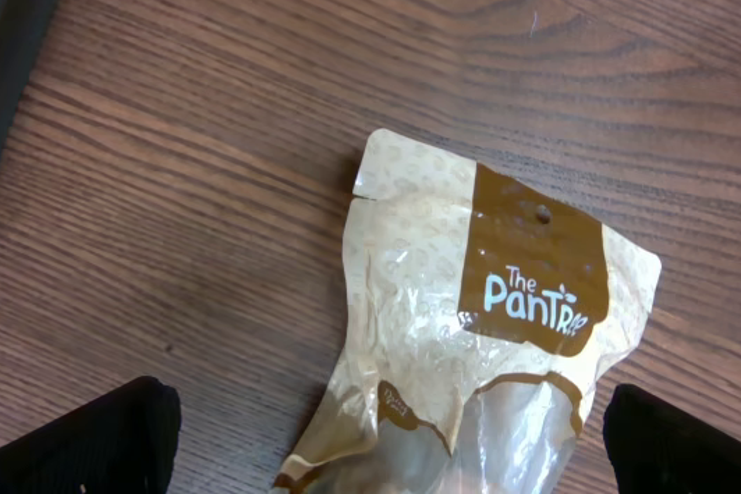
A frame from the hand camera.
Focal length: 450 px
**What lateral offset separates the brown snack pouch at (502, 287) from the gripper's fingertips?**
right by 41 mm

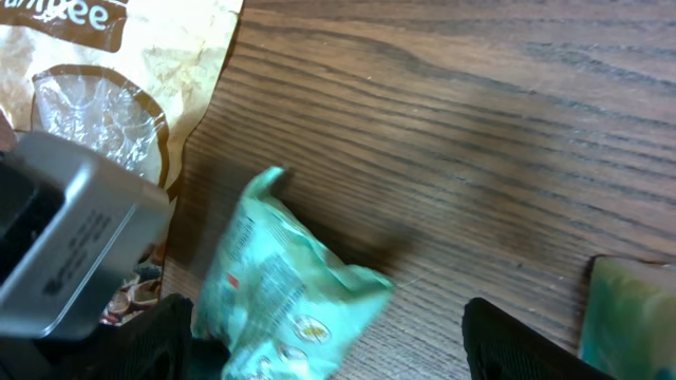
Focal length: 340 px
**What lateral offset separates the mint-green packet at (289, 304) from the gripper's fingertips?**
left by 16 mm

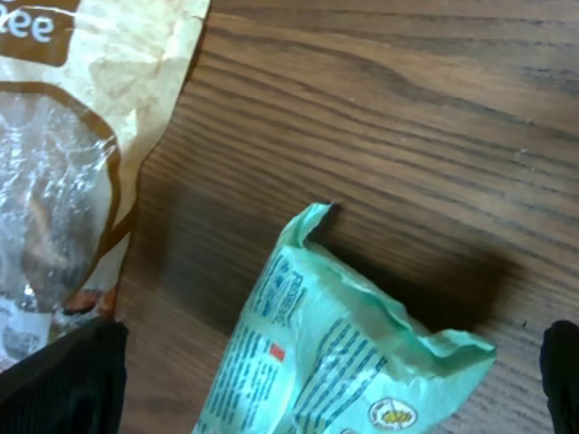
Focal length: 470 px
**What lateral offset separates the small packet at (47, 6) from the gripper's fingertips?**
left by 113 mm

